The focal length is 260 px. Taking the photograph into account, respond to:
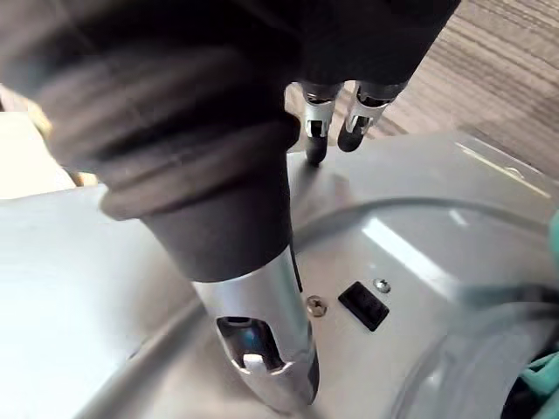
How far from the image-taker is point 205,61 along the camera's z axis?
0.143 feet

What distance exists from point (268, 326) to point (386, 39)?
0.273ft

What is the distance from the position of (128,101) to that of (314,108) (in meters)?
0.129

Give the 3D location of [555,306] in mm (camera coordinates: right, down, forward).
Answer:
(171, 53, 155)

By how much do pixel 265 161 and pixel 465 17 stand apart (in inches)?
18.33

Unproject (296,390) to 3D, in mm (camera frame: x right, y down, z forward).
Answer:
(8, 56, 86)

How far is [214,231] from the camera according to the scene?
0.167 ft

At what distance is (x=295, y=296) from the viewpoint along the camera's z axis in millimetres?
67

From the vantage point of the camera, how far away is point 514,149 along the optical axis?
1.155 feet

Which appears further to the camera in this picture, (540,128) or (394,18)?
(540,128)

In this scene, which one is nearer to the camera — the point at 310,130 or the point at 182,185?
the point at 182,185

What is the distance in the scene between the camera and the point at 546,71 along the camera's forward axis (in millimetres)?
306

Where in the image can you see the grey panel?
[436, 227]

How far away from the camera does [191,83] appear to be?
45 mm

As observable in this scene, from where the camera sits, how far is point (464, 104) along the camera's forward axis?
374mm

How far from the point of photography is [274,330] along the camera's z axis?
0.065m

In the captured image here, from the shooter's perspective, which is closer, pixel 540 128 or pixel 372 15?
pixel 372 15
